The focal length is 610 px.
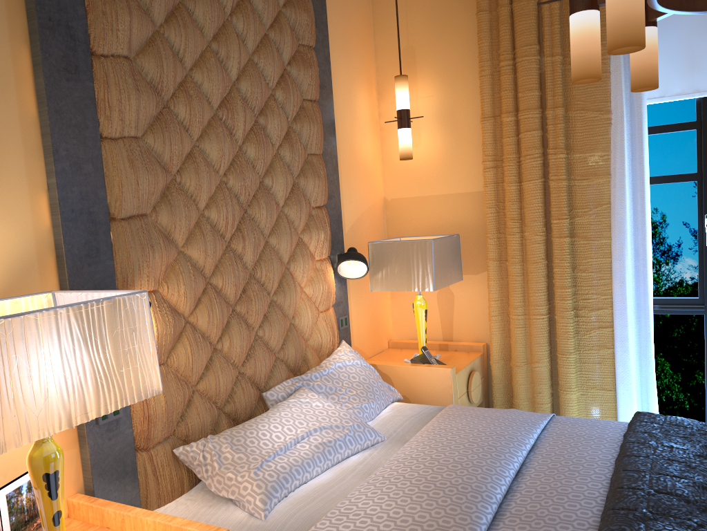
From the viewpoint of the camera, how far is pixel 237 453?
2.42 meters

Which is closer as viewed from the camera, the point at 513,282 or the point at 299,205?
the point at 299,205

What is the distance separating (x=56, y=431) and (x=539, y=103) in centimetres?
310

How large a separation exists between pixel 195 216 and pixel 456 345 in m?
2.17

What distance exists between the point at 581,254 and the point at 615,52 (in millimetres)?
2206

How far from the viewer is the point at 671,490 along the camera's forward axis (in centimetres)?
204

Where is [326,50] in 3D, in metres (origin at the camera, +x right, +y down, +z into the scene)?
(-0.16, -1.33, 3.57)

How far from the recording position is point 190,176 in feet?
8.33

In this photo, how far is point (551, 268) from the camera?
12.2 feet

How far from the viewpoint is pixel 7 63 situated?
196cm

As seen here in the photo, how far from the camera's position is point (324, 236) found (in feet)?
11.2

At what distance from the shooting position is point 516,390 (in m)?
3.82

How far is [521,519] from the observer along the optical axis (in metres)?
2.04

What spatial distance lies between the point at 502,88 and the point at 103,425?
2.83 m

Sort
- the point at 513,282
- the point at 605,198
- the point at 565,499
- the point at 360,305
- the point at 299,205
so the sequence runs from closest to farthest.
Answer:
the point at 565,499
the point at 299,205
the point at 605,198
the point at 513,282
the point at 360,305

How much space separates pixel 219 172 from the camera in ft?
8.94

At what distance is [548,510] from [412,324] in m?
2.34

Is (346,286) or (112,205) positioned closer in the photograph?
(112,205)

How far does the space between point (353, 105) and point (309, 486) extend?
8.12 ft

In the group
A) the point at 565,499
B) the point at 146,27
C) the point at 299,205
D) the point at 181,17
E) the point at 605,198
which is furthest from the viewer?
the point at 605,198

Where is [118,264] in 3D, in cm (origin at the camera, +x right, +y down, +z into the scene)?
(-86, -5, 225)

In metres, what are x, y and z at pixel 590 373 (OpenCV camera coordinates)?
(1.42, 0.57, 3.67)

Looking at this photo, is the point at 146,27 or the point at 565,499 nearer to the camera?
the point at 565,499
